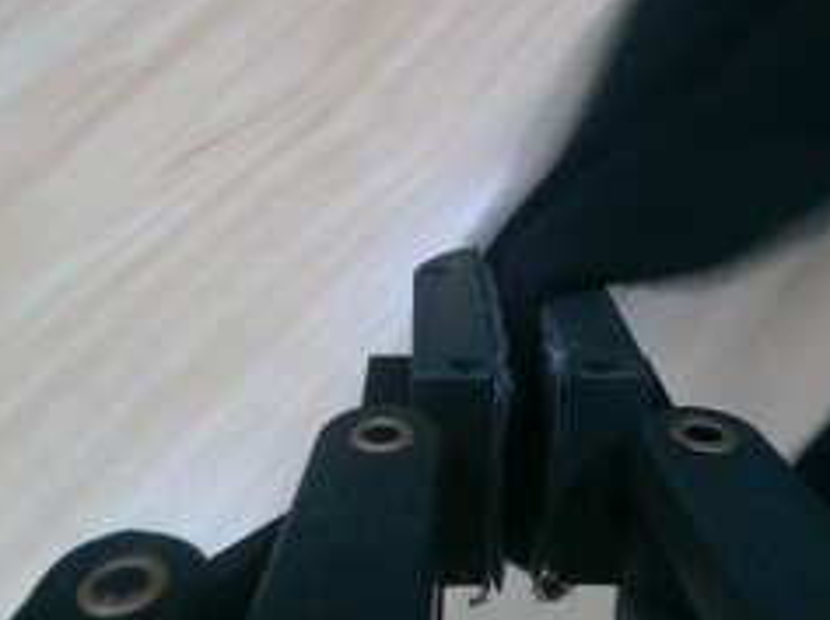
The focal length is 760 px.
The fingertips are 0.08 m off the tabletop.
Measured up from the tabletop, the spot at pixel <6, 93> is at 0.00 m.
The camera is 0.18 m above the tabletop.
